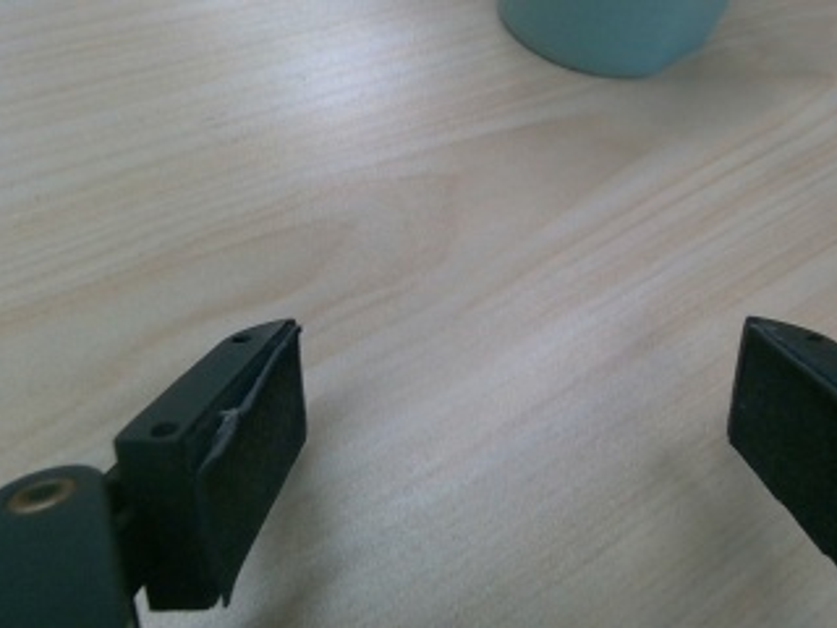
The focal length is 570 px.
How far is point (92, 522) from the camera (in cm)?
5.6
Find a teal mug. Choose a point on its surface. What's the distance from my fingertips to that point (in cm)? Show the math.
Where the fingertips would meet: at (511, 351), depth ≈ 11.4 cm
Teal mug: at (615, 35), depth ≈ 16.1 cm
Ahead = object depth − fingertip depth = 16.1 − 11.4 = 4.7 cm
Right of the fingertips ≈ 3.4 cm
Down from the fingertips ≈ -8.7 cm
Straight-line distance = √(ahead² + right² + down²) = √(4.7² + 3.4² + (-8.7)²) = 10.5 cm
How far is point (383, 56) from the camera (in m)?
0.170
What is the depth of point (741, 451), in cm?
10.7
